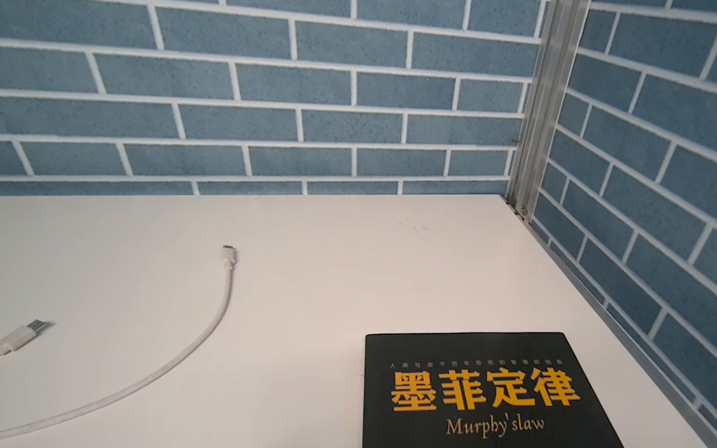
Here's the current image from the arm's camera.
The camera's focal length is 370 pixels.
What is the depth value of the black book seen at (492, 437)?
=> 8 inches
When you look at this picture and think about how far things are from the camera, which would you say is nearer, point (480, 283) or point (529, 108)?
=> point (480, 283)
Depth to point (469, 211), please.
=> 18 inches
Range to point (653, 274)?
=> 12 inches
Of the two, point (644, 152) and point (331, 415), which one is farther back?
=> point (644, 152)
